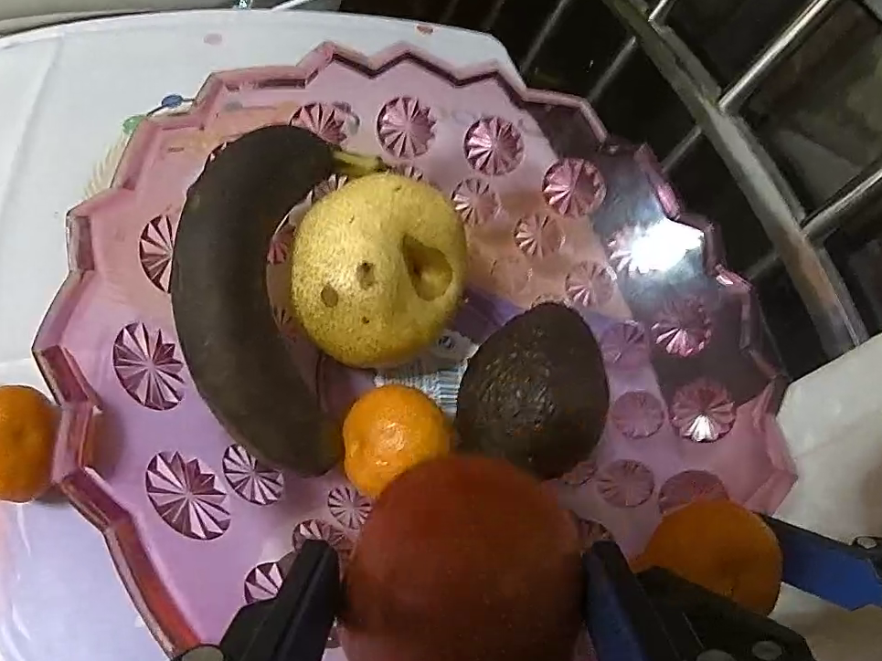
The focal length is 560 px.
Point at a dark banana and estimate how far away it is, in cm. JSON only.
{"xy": [237, 304], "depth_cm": 15.9}
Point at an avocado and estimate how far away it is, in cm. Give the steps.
Position in the image: (534, 393)
Endpoints: (468, 360), (608, 413)
Size in pixels = √((608 - 468)² + (413 - 360)²) = 150 px
Real size ≈ 5.5 cm
Distance from the camera = focal length · real size / size in pixels = 560 · 5.5 / 150 = 20.5 cm
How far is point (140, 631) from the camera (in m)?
0.163
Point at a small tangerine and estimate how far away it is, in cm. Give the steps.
Position in the image: (396, 437)
Endpoints: (342, 463), (435, 405)
Size in pixels = √((435 - 342)² + (463 - 405)²) = 110 px
Real size ≈ 3.7 cm
Distance from the camera = focal length · real size / size in pixels = 560 · 3.7 / 110 = 18.8 cm
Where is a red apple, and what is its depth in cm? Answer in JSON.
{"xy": [464, 588], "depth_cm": 9.4}
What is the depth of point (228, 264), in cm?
15.9
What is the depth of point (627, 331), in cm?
25.4
